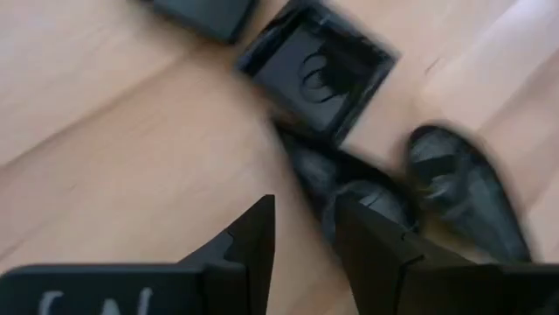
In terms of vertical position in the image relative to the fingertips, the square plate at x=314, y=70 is further up.
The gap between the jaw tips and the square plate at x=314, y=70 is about 7 centimetres.
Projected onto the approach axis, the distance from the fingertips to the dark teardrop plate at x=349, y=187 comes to 2 centimetres.
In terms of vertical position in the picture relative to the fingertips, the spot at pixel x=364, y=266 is further down.
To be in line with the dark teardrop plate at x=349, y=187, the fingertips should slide 2 centimetres right.
